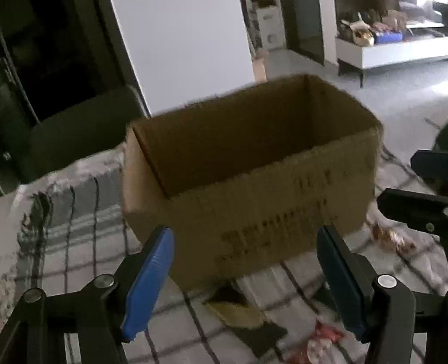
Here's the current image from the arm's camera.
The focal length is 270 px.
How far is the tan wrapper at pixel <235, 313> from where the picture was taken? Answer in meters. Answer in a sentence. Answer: The distance from the camera to the tan wrapper at pixel <235, 313> is 0.249 m.
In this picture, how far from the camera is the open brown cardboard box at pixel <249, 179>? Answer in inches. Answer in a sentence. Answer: The open brown cardboard box at pixel <249, 179> is at a depth of 7.5 in.
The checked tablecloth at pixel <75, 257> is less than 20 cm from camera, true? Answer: no
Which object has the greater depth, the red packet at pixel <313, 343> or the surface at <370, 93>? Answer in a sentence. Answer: Checking the red packet at pixel <313, 343> against the surface at <370, 93>, the farther from the camera turns out to be the surface at <370, 93>.
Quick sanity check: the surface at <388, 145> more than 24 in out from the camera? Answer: yes
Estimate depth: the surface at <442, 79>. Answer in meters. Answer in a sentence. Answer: The camera is separated from the surface at <442, 79> by 1.885 m.
